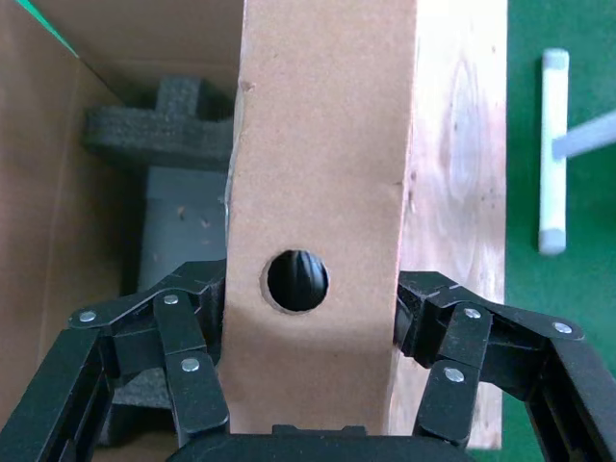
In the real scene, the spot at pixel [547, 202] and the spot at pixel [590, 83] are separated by 0.359 meters, point to point.
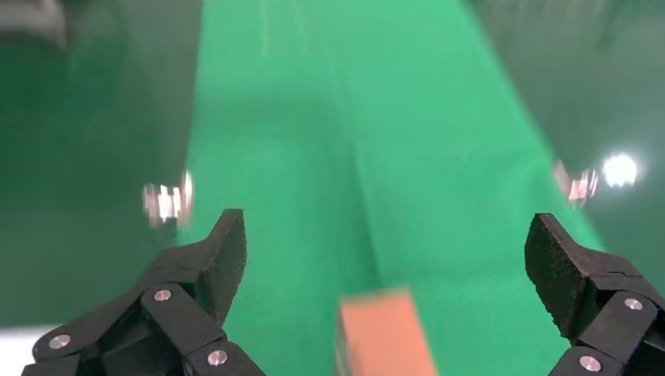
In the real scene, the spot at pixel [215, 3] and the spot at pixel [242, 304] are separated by 0.703 meters, point to point.
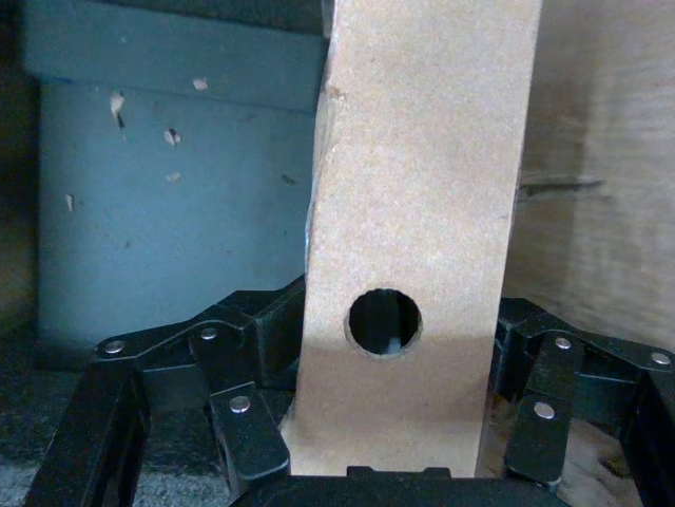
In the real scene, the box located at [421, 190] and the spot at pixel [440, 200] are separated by 0.005 meters, point to point.
